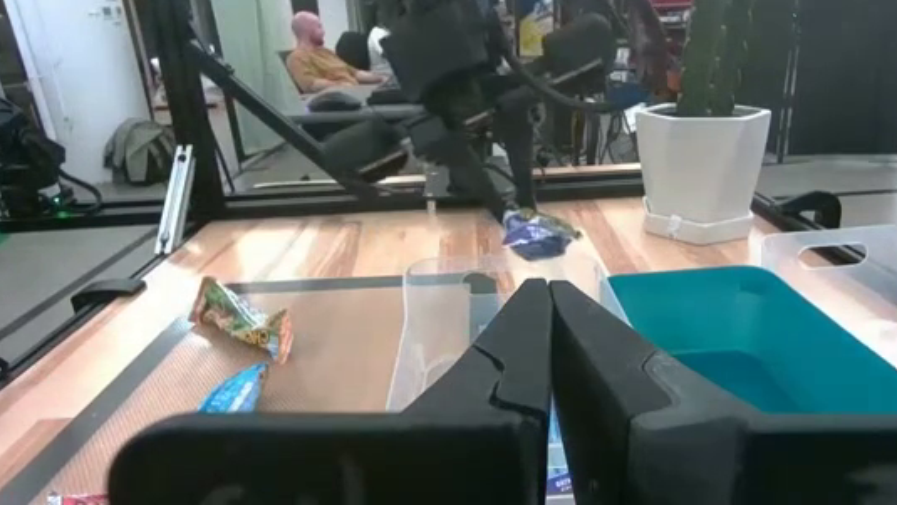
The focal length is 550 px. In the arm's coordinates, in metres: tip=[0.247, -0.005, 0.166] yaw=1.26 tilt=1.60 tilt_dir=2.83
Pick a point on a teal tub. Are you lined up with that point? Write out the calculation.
Teal tub: at (725, 317)
Where the gripper would land if it went straight down: below the picture
Gap right in the picture ≈ 0.164 m
Gap up in the picture ≈ 0.262 m
Picture right, in the arm's axes = (cos(yaw), sin(yaw)) = (cos(1.26), sin(1.26)) = (0.306, 0.952)
Picture up, in the arm's axes = (-sin(yaw), cos(yaw)) = (-0.952, 0.306)
Move = gap right · picture right + gap up · picture up = 0.164 · (0.306, 0.952) + 0.262 · (-0.952, 0.306) = (-0.199, 0.236) m
Goal = tip + move = (0.247, -0.005) + (-0.199, 0.236) = (0.048, 0.231) m
Length of the move = √((-0.199)² + 0.236²) = 0.309 m
Lined up (within 0.02 m)? 0.309 ≥ 0.02, so no
